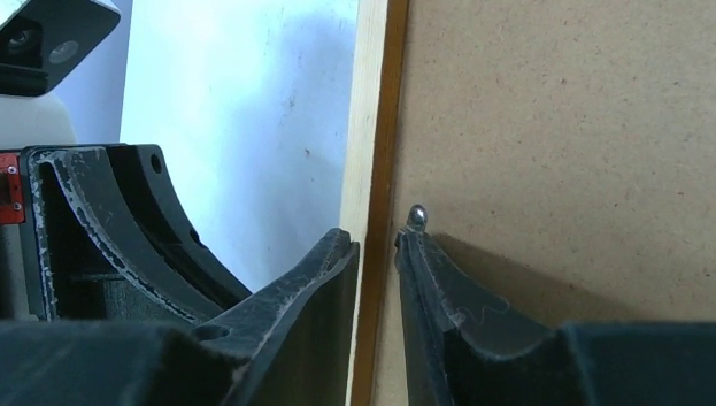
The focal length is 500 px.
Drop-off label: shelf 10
ok so the point at (x=647, y=97) and the point at (x=474, y=234), which one is further away from the camera in this shot
Answer in a sentence.
It's the point at (x=474, y=234).
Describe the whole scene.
A dark, worn gripper reaches in from the bottom of the view towards a small shiny metal piece. The metal piece is by a wooden strip that runs along the edge of a speckled brown board. A pale, bluish-white surface lies to the left.
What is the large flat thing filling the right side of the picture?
It is a flat brown board with a speckled surface, like fibreboard.
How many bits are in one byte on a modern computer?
Eight
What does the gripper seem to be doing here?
Working on a small metal fitting
Checking: how far is the point at (x=576, y=146) from my camera right now, in cm? Tell me briefly.
Somewhere near 11.3 centimetres.
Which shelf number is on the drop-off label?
Shelf 10
Which of the two, the rail located at (x=375, y=76) or the backing located at (x=651, y=76), is further from the camera? Answer in a sentence.
The rail is further.
please estimate depth for the point at (x=163, y=327)
Measure in cm. Answer in a sentence.
I'd say 3.6 centimetres.
